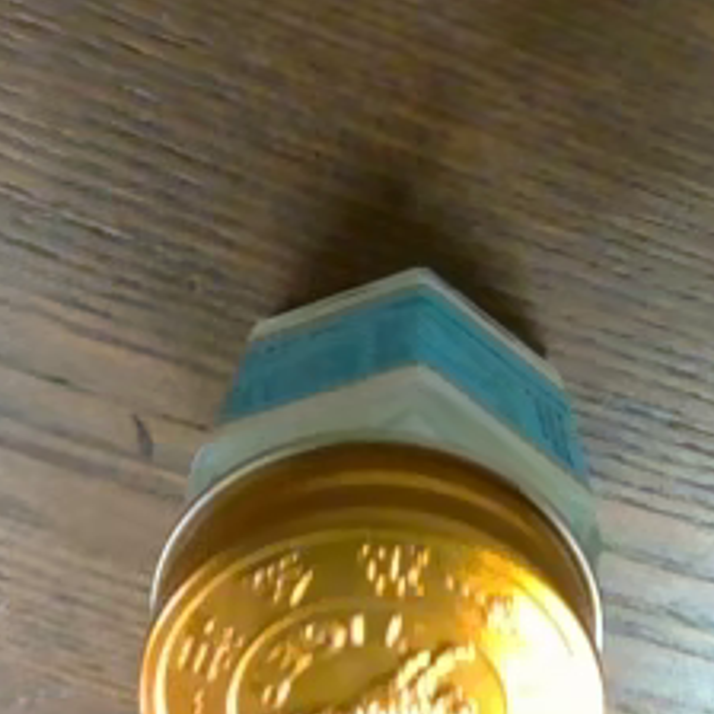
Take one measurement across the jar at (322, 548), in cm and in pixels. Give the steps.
Actual size ≈ 3.8 cm
Endpoints: (167, 548), (597, 548)
Size in the image = 597 − 167 = 430 px
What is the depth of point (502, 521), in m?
0.08
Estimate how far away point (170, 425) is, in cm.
13.7
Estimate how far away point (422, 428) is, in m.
0.09
